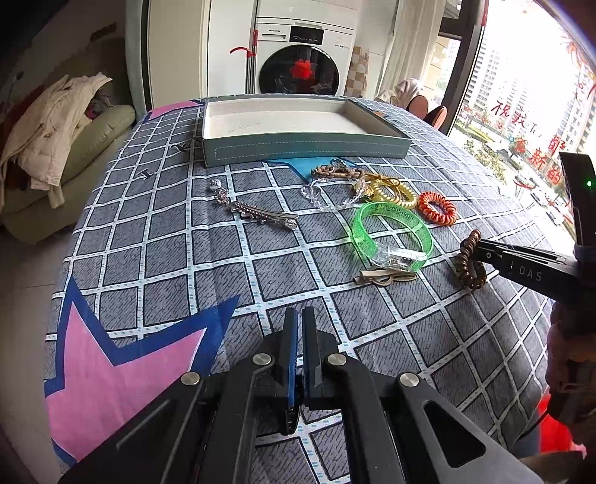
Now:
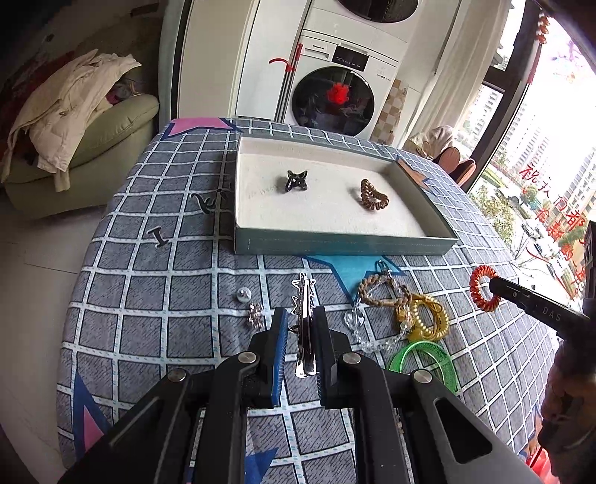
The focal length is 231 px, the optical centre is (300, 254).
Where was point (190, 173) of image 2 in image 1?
[169, 135]
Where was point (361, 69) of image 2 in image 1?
[319, 43]
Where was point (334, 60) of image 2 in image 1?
[291, 39]
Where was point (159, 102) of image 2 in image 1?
[135, 109]
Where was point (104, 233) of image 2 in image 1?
[102, 184]
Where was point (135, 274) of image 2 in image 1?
[127, 198]
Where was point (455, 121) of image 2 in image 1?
[419, 74]
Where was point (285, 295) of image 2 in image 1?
[247, 183]
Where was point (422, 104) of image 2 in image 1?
[385, 65]
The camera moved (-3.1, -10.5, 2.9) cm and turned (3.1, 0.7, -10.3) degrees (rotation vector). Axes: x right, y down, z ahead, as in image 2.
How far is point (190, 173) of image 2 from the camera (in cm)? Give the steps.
Match in image 1: (169, 135)
Lens distortion: too large to triangulate
Depth by eye ~ 28.1 cm
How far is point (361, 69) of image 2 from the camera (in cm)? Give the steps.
Match in image 1: (319, 43)
Lens distortion: too large to triangulate
Depth by eye ~ 96.6 cm
